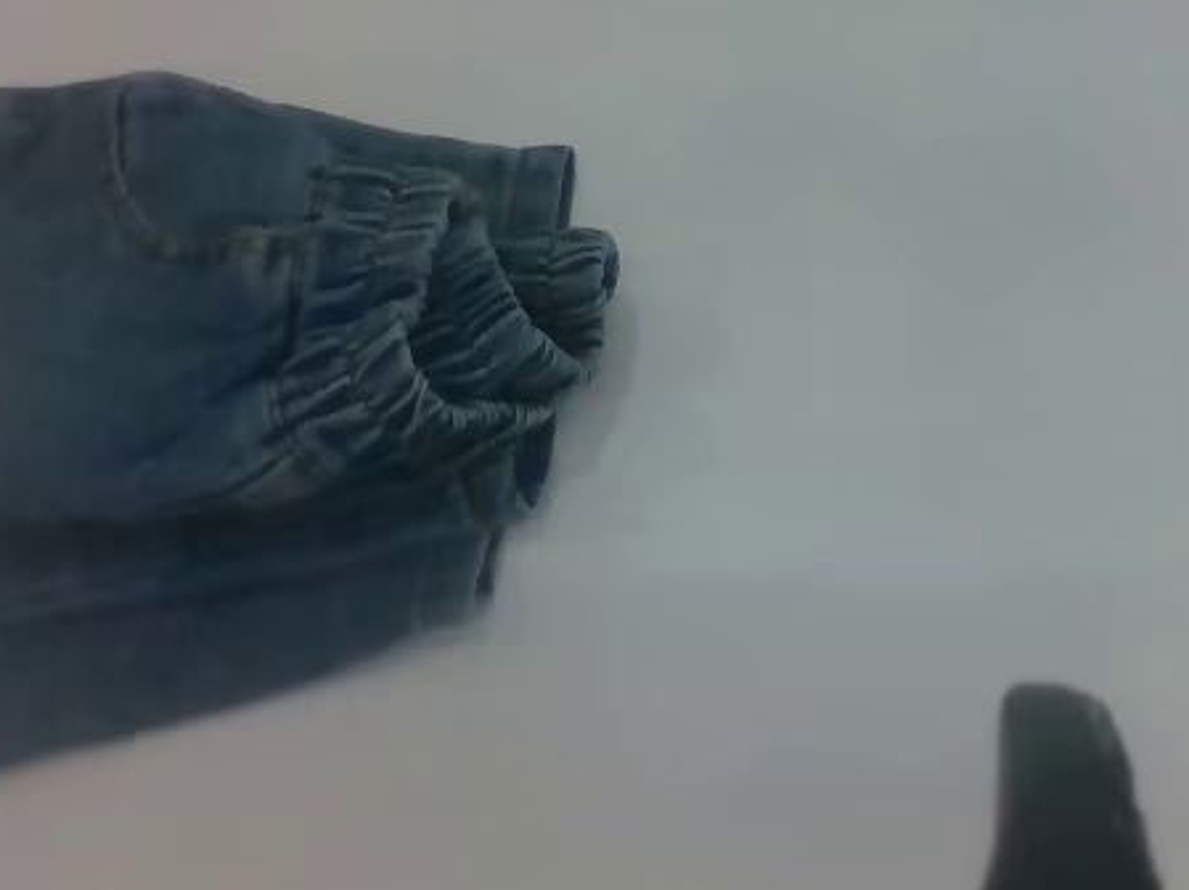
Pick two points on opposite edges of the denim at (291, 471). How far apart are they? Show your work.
Real span ≈ 18.6 cm
Edges: (291, 109), (291, 679)
Span in the image = 679 − 109 = 570 px
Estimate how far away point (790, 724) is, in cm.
47.1
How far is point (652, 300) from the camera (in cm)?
57.7
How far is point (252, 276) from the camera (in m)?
0.486
